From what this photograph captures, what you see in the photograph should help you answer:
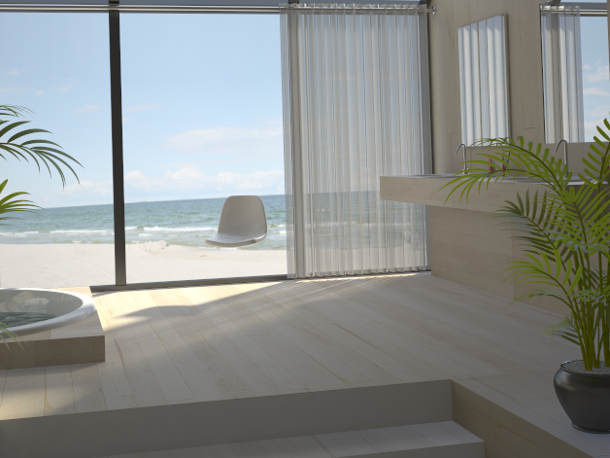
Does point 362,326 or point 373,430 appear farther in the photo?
point 362,326

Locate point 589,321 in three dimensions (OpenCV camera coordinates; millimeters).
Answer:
(956, 305, 3042)

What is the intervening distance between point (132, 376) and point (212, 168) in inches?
509

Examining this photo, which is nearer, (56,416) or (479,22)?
(56,416)

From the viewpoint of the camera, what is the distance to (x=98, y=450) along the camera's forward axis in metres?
3.35

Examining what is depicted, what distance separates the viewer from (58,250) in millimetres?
16042

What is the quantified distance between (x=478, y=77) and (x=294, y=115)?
1.37m

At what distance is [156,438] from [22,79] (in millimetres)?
13488

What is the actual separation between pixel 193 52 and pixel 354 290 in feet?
36.8

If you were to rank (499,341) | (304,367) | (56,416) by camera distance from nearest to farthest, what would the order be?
(56,416)
(304,367)
(499,341)

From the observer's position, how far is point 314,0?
259 inches

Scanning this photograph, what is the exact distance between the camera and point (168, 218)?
16.6 m

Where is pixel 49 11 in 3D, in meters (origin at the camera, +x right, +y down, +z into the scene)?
(-1.85, -1.57, 5.99)

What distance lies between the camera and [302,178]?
6555mm

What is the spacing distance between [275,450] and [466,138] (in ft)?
11.5

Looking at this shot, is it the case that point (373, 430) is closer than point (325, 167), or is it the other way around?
point (373, 430)

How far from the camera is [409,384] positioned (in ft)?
12.1

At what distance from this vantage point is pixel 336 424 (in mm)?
3621

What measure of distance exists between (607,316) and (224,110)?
14203 mm

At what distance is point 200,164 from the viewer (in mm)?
16565

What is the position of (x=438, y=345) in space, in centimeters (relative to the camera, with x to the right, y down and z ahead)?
(65, 57, 438)

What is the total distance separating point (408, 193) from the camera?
610 cm

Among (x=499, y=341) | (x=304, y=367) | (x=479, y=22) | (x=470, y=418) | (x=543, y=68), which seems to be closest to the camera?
(x=470, y=418)
